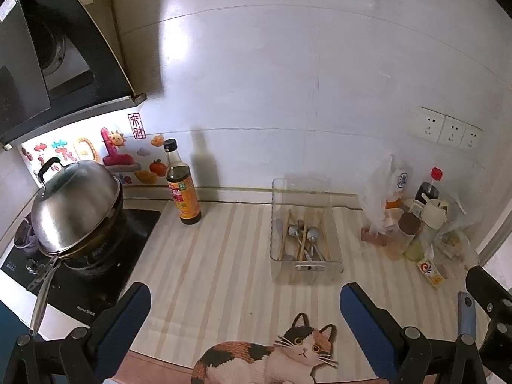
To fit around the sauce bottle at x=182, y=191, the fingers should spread 57 mm.
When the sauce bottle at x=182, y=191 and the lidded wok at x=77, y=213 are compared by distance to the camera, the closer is the lidded wok.
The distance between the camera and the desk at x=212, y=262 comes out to 501 mm.
